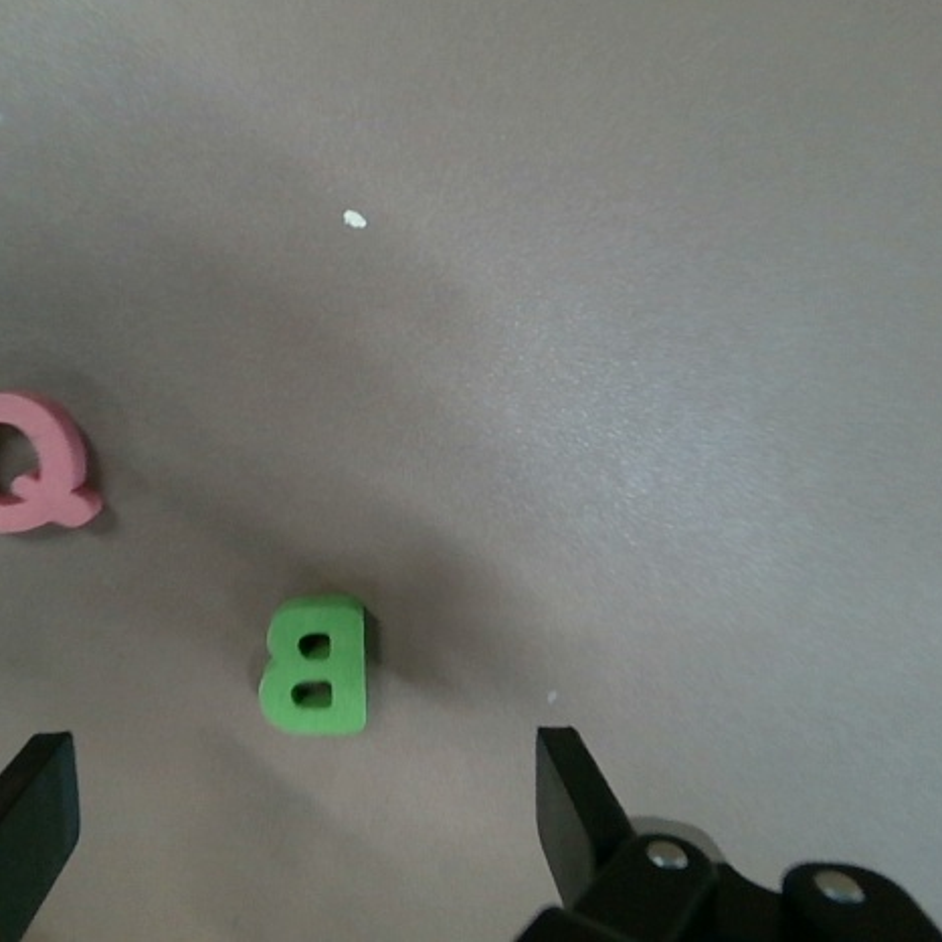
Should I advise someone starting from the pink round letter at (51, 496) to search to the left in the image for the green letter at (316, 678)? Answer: no
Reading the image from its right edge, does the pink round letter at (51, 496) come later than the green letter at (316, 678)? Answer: yes
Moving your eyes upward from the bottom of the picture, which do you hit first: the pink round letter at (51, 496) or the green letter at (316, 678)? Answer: the green letter
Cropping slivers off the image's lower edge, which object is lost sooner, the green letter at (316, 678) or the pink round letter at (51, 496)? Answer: the green letter
